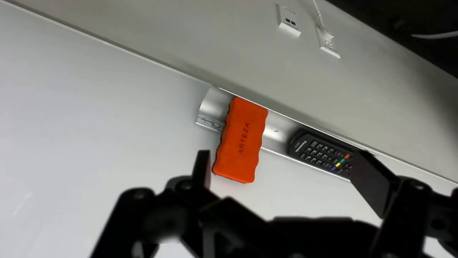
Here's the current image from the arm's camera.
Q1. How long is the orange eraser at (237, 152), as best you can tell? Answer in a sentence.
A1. At its longest, the orange eraser at (237, 152) measures roughly 11.1 centimetres.

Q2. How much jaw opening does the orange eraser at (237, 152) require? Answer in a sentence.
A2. The width across the orange eraser at (237, 152) works out to 5.6 centimetres.

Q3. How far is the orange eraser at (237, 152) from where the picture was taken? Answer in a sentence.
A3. The distance between the lens and the orange eraser at (237, 152) is 34.1 centimetres.

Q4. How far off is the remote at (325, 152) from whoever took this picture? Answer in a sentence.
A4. The remote at (325, 152) sits 41.1 centimetres from the camera.

